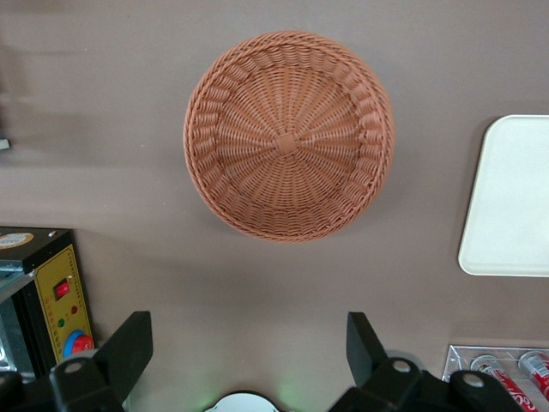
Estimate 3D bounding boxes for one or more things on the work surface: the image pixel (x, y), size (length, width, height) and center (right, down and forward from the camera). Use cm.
- round wicker basket: [288, 136], [28.3, 28.3, 5.8], [2.0, -9.1, 49.3] cm

